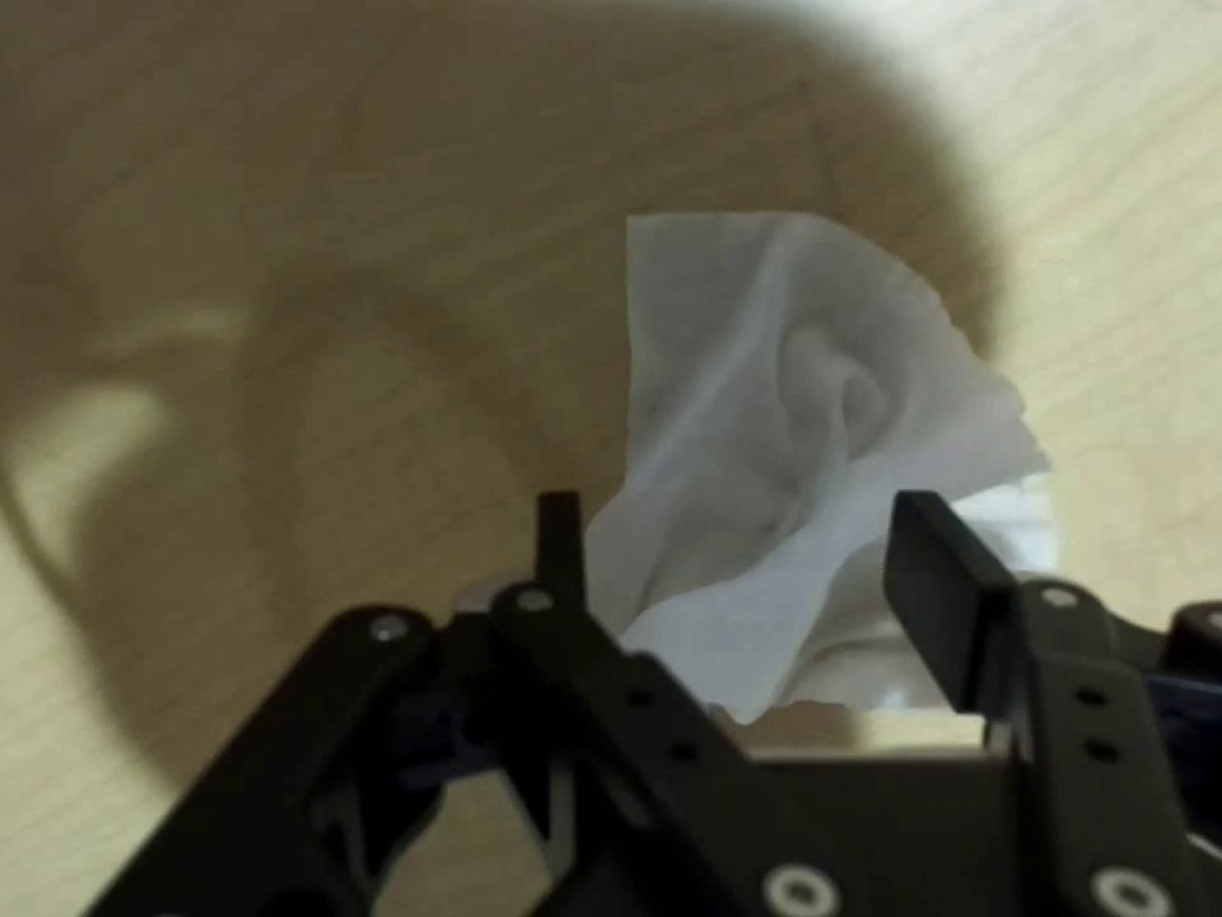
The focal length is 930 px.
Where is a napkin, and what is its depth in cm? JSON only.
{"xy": [749, 420], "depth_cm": 19.2}
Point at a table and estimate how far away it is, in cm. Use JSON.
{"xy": [1207, 549], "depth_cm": 20.6}
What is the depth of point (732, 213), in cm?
18.9
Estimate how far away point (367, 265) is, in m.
0.200
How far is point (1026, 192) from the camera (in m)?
0.186
